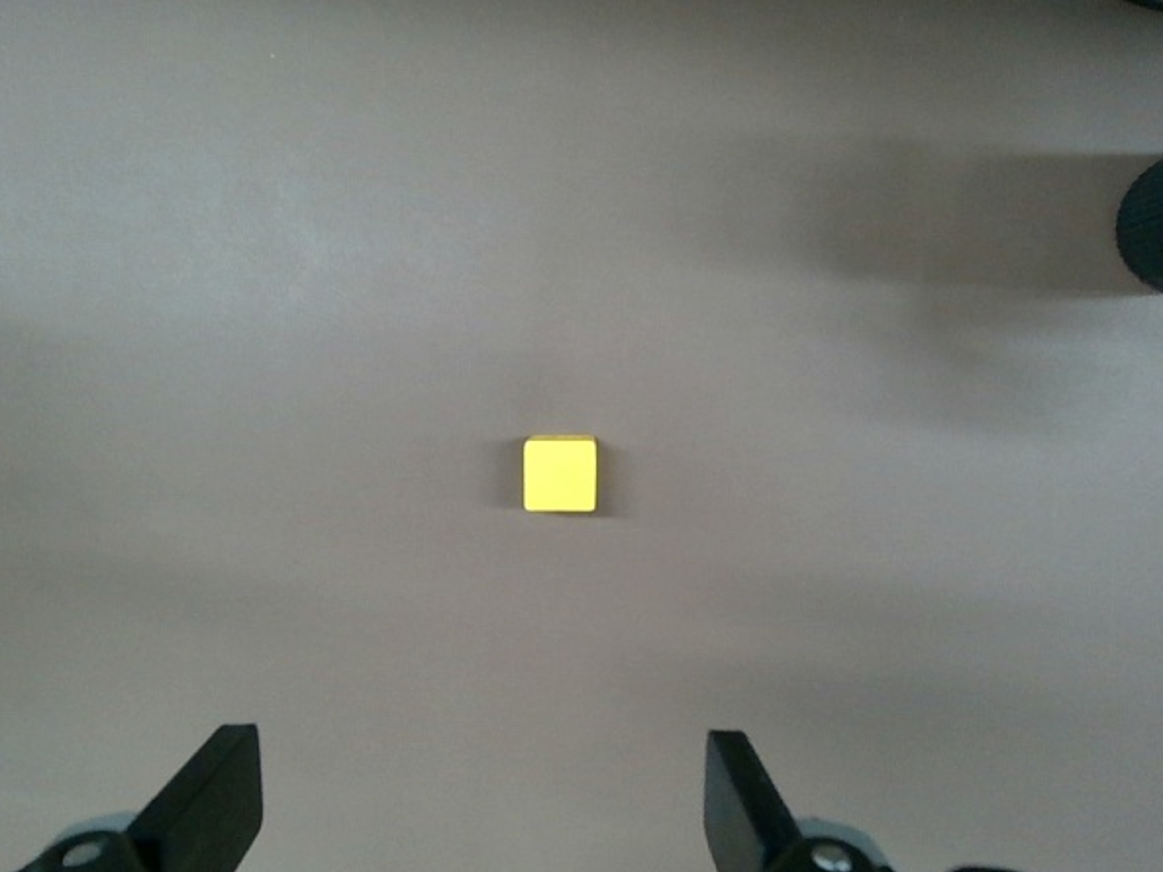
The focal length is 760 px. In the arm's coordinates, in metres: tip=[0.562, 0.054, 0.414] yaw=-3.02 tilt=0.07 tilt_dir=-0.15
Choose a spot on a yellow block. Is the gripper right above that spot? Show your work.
Yellow block: at (559, 477)
Spot straight below the gripper: (557, 506)
Offset right in the picture ≈ 0.002 m
Offset up in the picture ≈ 0.021 m
Picture right, in the arm's axes = (cos(yaw), sin(yaw)) = (cos(-3.02), sin(-3.02)) = (-0.993, -0.121)
Picture up, in the arm's axes = (-sin(yaw), cos(yaw)) = (0.121, -0.993)
Move = offset right * picture right + offset up * picture up = 0.002 * (-0.993, -0.121) + 0.021 * (0.121, -0.993) = (0.001, -0.021) m
Goal = tip + move = (0.562, 0.054) + (0.001, -0.021) = (0.563, 0.033) m
Length of the move = sqrt(0.001^2 + (-0.021)^2) = 0.021 m
Lined up (within 0.02 m)? 0.021 >= 0.02, so no
